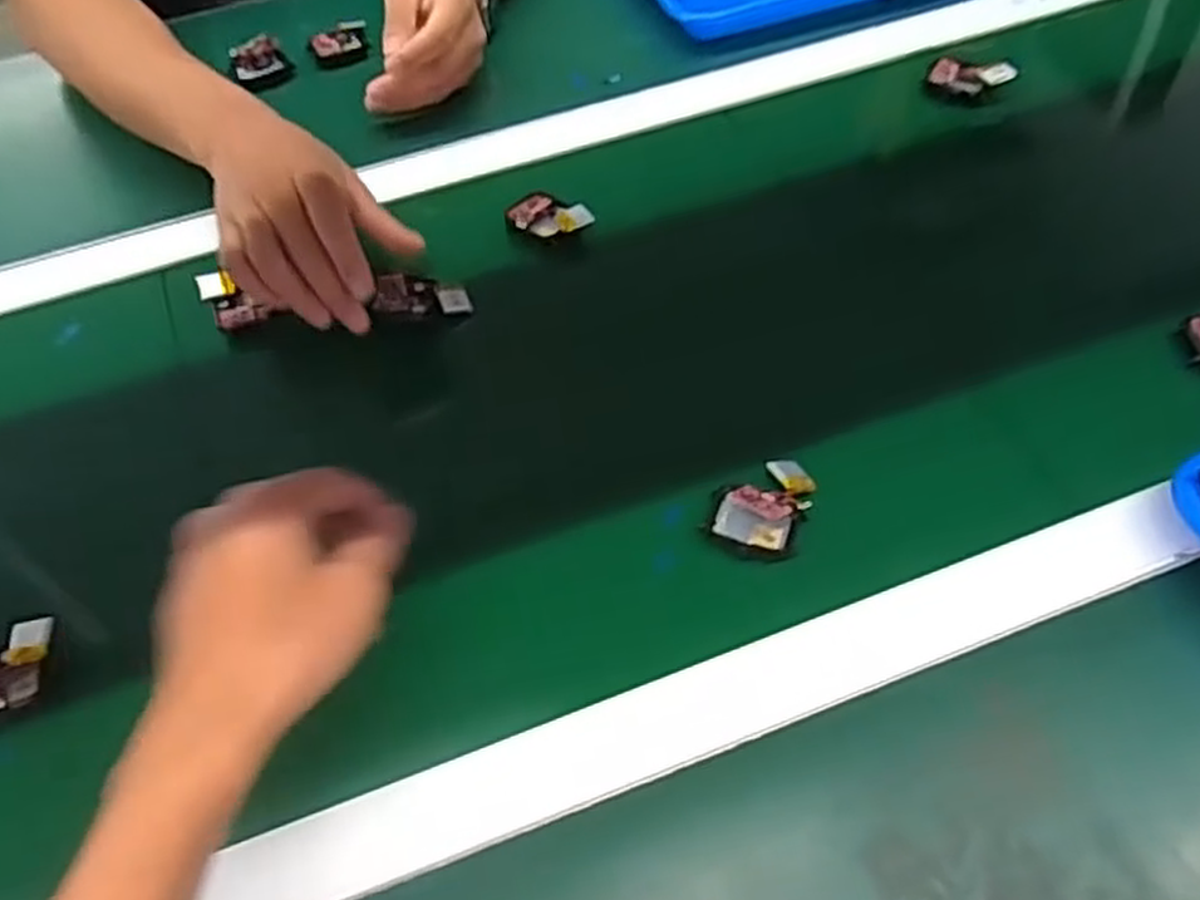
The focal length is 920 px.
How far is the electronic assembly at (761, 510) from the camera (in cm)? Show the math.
Edge pixels: (785, 460), (740, 554)
Physical size ≈ 5.3 cm
Size in pixels = √((785 - 740)² + (554 - 460)²) = 104 px
Depth = focal length · physical size / size in pixels = 920 · 5.3 / 104 = 46.9 cm
